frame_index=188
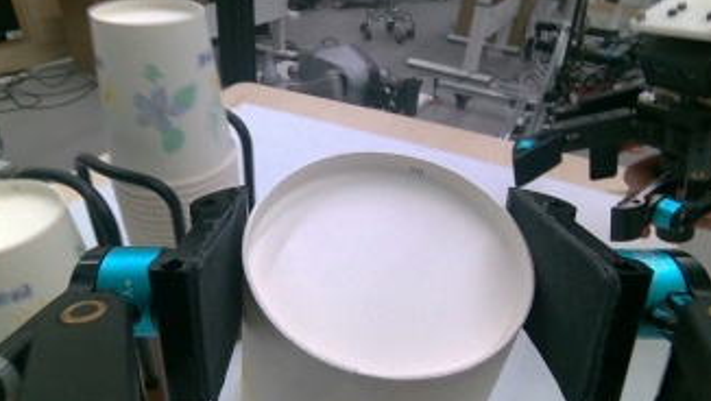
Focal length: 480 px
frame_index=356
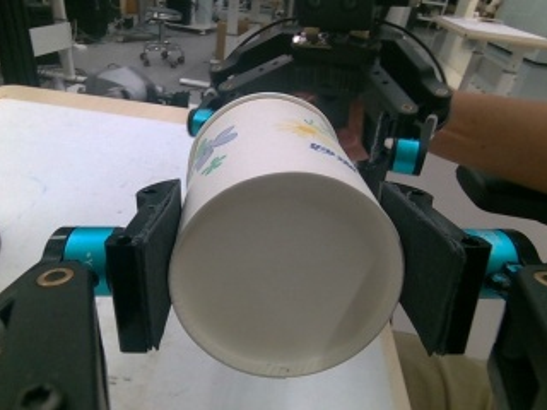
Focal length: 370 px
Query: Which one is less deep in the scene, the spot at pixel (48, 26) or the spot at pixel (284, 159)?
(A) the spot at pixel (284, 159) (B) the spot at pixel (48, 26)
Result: (A)
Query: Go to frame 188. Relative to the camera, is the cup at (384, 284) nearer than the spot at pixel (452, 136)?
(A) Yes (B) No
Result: (A)
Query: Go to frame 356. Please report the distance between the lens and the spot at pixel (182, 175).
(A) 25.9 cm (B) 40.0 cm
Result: (B)
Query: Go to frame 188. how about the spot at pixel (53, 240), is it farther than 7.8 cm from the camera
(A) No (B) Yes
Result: (B)
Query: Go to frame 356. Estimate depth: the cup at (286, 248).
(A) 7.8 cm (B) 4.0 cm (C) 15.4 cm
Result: (A)
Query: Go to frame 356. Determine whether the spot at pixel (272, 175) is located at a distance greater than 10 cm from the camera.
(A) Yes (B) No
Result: (B)
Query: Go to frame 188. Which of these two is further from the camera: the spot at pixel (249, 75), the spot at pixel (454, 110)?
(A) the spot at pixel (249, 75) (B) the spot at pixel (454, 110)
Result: (B)
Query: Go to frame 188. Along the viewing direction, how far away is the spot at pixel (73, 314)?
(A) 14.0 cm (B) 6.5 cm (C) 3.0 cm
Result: (B)
